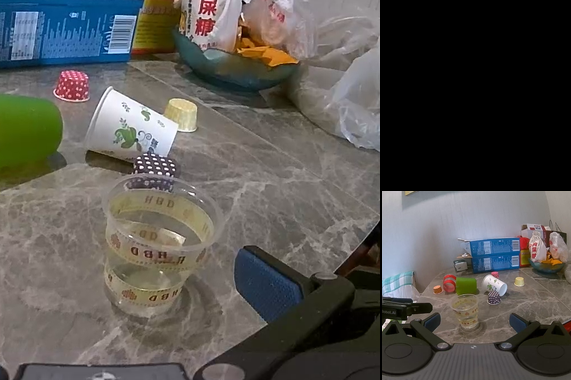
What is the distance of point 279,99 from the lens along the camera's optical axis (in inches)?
29.18

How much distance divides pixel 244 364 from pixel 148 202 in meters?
0.20

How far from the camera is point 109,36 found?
0.65m

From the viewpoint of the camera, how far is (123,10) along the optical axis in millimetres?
639

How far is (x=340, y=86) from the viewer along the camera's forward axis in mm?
652

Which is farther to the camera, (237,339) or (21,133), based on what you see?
(21,133)

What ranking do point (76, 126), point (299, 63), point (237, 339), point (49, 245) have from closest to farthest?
point (237, 339), point (49, 245), point (76, 126), point (299, 63)

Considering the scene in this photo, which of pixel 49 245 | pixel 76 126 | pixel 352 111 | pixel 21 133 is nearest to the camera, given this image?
pixel 49 245

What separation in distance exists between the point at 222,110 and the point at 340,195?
0.736 feet

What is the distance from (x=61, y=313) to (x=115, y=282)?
4.0cm

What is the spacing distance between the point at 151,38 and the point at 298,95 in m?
0.29

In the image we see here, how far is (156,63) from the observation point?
2.423 feet

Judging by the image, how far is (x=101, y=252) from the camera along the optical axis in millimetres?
307

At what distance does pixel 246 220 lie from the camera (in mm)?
394

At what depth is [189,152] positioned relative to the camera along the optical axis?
0.48 m

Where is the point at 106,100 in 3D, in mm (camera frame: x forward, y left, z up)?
(384, 78, 85)

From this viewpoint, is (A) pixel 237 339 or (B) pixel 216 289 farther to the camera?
(B) pixel 216 289

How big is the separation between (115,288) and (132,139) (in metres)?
0.17

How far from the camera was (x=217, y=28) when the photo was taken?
2.085ft

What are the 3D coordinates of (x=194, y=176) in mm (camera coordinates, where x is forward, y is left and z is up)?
(436, -5, 14)

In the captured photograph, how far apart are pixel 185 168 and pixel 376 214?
245 mm

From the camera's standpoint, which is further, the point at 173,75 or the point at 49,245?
the point at 173,75

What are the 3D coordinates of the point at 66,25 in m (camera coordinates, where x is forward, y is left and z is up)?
(0.580, 0.182, 0.251)
